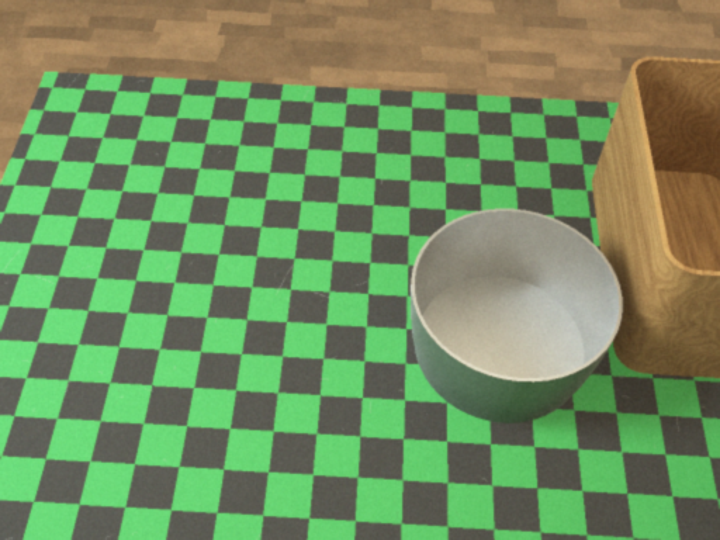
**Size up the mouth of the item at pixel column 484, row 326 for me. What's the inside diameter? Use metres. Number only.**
0.127

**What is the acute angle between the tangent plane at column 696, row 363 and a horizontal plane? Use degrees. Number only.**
90

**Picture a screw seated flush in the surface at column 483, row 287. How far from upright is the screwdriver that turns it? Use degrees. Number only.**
0

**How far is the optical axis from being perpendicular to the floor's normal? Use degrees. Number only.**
54

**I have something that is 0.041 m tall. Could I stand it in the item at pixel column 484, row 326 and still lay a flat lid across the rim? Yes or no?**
Yes.

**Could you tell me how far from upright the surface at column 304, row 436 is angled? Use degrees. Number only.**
90

